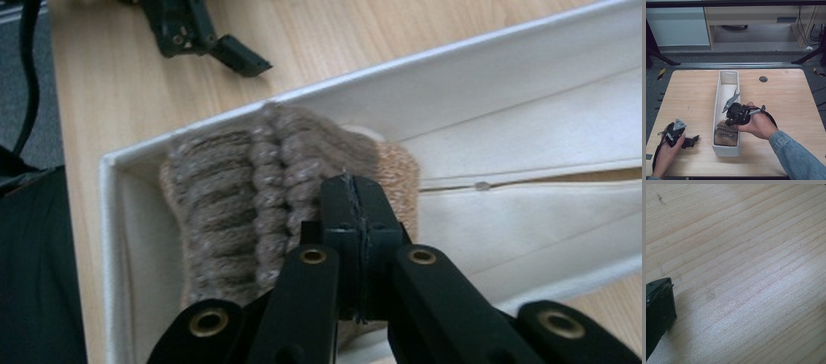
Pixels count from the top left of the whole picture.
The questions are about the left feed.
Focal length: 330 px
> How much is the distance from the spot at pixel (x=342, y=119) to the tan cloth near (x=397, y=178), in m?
I'd say 0.042 meters.
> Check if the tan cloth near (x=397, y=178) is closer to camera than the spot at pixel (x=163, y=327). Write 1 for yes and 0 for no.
0
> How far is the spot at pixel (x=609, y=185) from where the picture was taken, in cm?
About 21.2 centimeters from the camera.
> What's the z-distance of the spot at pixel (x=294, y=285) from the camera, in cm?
About 6.2 centimeters from the camera.
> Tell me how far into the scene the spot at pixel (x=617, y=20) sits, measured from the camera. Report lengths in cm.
It's roughly 16.2 centimeters from the lens.
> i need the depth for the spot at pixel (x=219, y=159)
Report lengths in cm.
12.6 centimeters or so.
